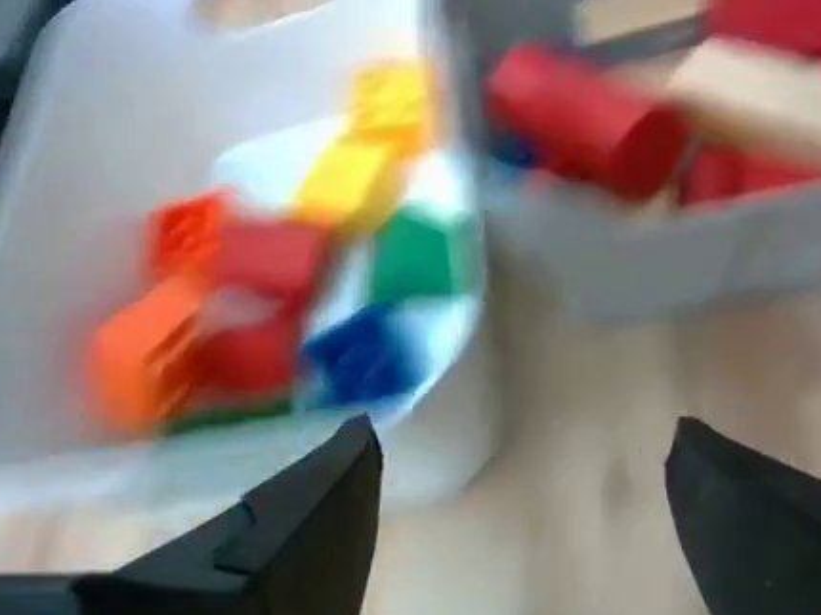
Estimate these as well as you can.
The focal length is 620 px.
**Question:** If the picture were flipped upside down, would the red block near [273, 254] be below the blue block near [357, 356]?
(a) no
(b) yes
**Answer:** b

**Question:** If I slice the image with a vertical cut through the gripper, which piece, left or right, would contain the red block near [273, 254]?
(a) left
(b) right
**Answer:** a

